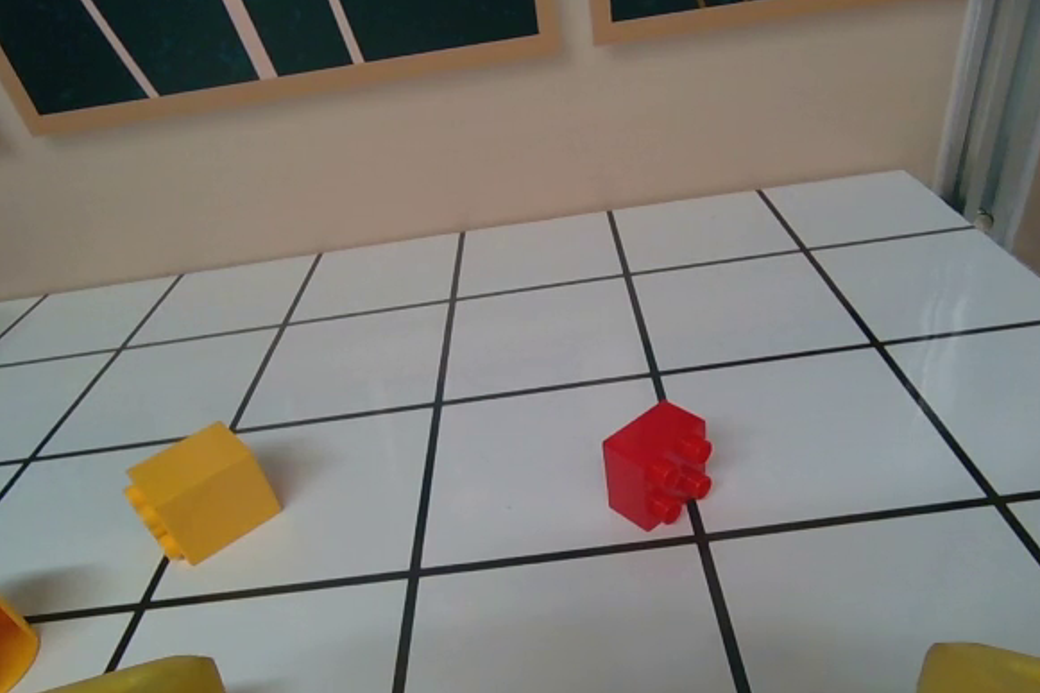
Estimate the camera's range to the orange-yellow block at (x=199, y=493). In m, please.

0.254

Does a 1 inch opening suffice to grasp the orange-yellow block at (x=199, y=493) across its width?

No.

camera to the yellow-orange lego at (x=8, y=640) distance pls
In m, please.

0.234

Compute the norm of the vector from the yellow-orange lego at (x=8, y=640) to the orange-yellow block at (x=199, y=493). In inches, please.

2.9

